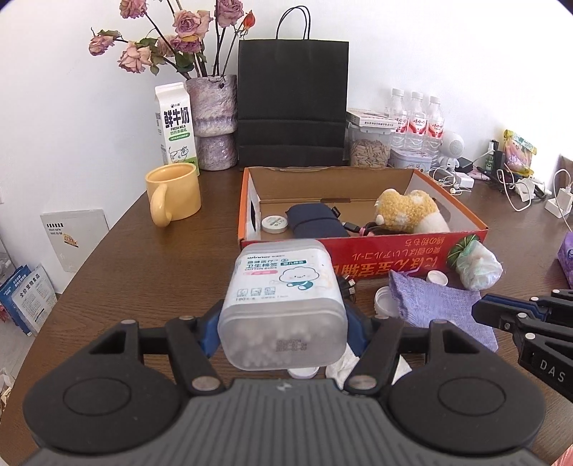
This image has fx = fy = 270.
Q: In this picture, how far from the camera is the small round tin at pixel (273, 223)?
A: 40.5 cm
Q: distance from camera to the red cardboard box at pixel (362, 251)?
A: 27.8 cm
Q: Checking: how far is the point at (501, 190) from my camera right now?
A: 61.5 cm
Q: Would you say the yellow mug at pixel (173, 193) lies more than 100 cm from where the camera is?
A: no
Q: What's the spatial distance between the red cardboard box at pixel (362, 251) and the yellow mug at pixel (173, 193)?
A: 30.7 cm
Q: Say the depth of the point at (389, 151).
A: 61.0 cm
